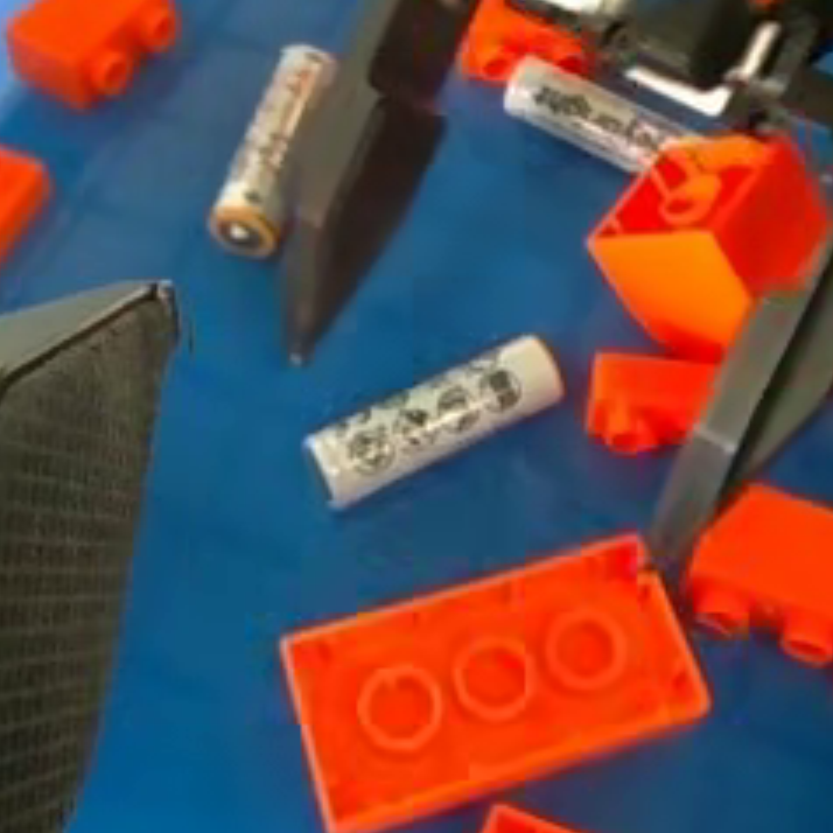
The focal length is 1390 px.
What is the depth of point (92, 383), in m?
0.084
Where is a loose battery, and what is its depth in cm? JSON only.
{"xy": [432, 418], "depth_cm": 23.9}
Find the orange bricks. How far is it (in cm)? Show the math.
Location: (491, 680)
Opposite edges: (303, 743), (682, 628)
Apparent span = sqrt((682 - 303)^2 + (743 - 628)^2) = 396 px
True span: about 6.0 cm
Distance = focal length * true span / apparent span = 1390 * 6.0 / 396 = 21.1 cm
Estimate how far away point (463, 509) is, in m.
0.235
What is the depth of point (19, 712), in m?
0.073
